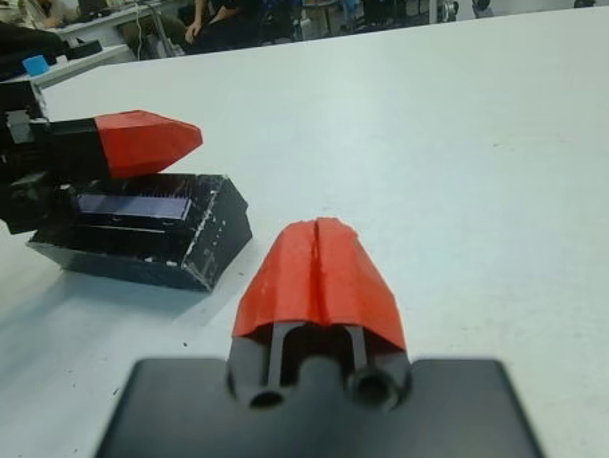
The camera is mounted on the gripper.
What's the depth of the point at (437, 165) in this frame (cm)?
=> ~20.8 cm
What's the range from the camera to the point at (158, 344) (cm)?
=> ~15.3 cm
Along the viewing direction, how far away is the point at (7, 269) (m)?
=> ~0.220 m
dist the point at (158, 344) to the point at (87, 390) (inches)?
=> ~1.1 in
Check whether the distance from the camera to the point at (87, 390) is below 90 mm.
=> No
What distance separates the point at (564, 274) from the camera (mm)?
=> ~135 mm
